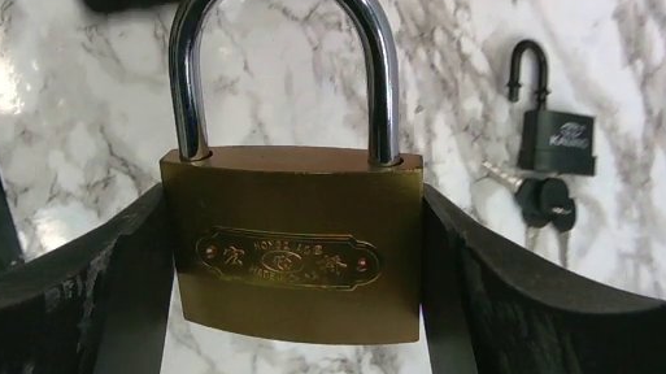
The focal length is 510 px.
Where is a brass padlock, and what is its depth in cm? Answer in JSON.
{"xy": [296, 240], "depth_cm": 12.5}
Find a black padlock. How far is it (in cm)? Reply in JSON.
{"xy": [556, 144], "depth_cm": 38.2}
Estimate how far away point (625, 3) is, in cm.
43.2
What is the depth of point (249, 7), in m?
0.337
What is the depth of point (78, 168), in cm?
30.8
